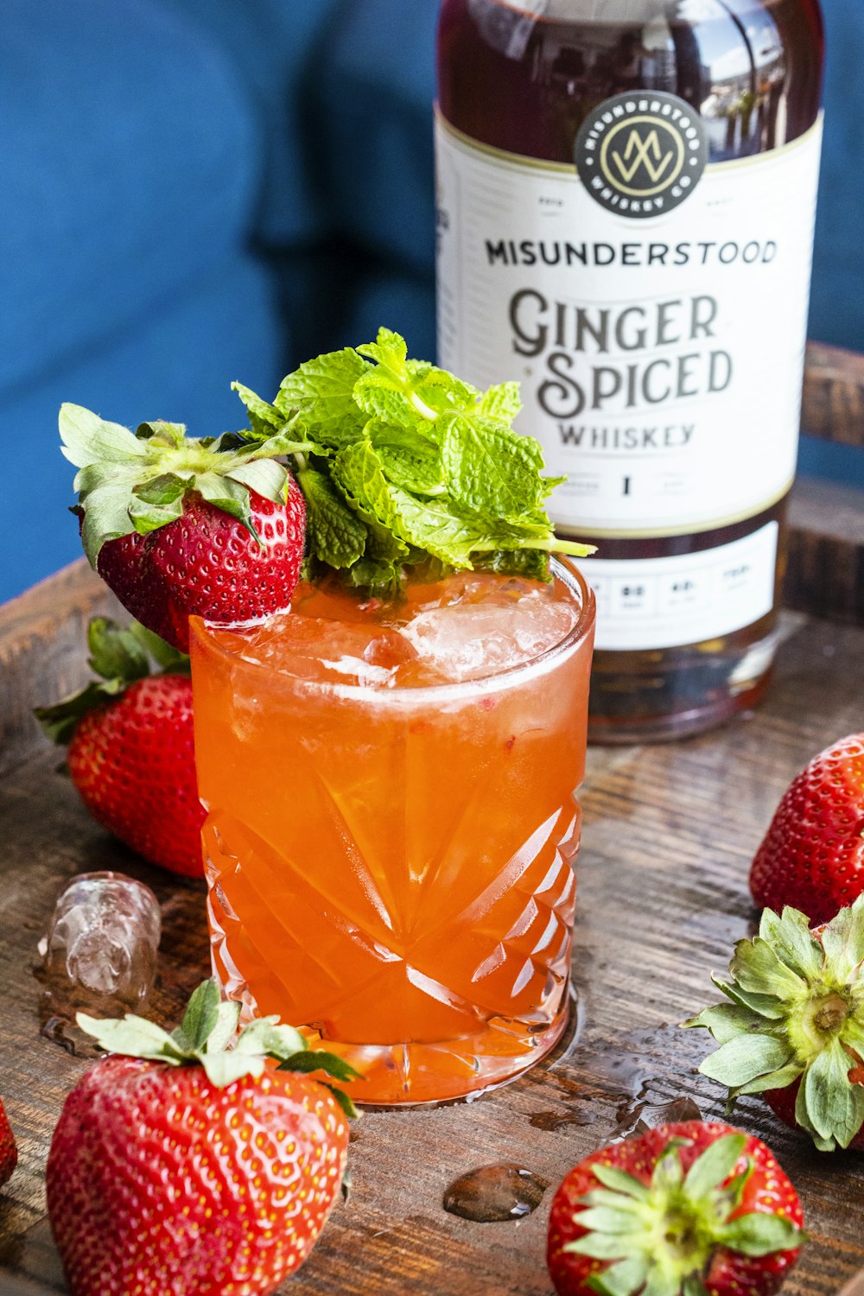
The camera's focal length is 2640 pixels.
Distance of the red strawberry @ (135,748) from the lens?
A) 194.5 cm
B) 61.7 cm
C) 109.6 cm
B)
How far off is the glass rim @ (441,687) from whoever took this picture?
A) 17.6 cm
B) 51.8 cm
C) 36.1 cm
D) 25.2 cm
B)
how far away is the strawberry garnish on glass rim @ (187,518) from the camera in this shot
A) 24.1 cm
B) 51.2 cm
B)
Of the bottle label @ (635,314) and the point at (482,596), which sits deeper in the scene?
A) the bottle label @ (635,314)
B) the point at (482,596)
A)
